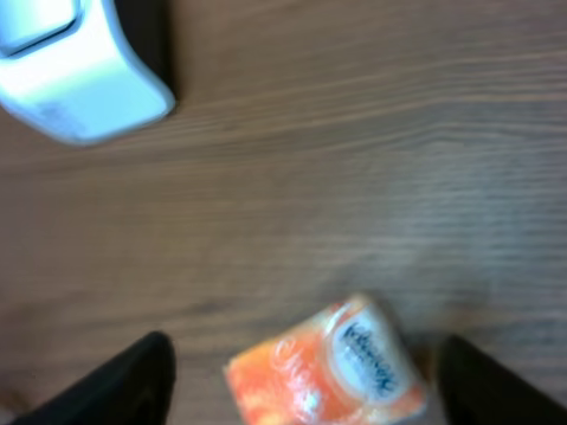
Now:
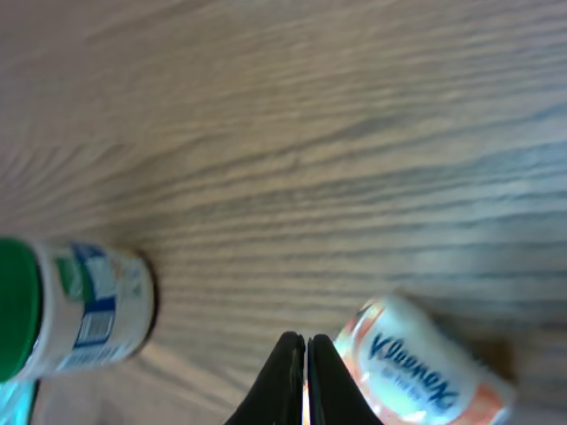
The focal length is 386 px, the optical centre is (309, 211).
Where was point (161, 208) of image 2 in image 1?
[42, 357]
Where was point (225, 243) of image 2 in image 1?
hidden
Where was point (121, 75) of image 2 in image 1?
[5, 219]
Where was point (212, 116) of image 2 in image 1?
[90, 276]
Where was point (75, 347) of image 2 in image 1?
out of view
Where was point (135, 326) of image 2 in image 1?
out of view
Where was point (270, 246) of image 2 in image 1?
hidden
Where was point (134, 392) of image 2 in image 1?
out of view
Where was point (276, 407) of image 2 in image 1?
on the gripper
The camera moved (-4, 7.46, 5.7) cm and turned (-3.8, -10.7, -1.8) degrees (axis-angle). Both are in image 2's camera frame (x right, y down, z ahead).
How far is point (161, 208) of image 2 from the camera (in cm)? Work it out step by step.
Match in image 1: (42, 357)
Lens distortion: small
With the camera's turn undone = (42, 357) rotated by (3.8, 10.7, 1.8) degrees = (138, 309)
Disparity in y = 309 - 208 = 101 px
Pixels from centre = 309 - 211 = 98 px
Depth = (focal length * move down - pixels from centre * move ahead) / disparity = (386 * 7.46 - 98 * 5.7) / 101 = (2879.56 - 558.6) / 101 = 2320.96 / 101 = 23.0 cm
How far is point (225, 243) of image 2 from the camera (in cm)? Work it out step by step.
Match in image 1: hidden, so can't triangulate
Depth by eye: about 19.7 cm
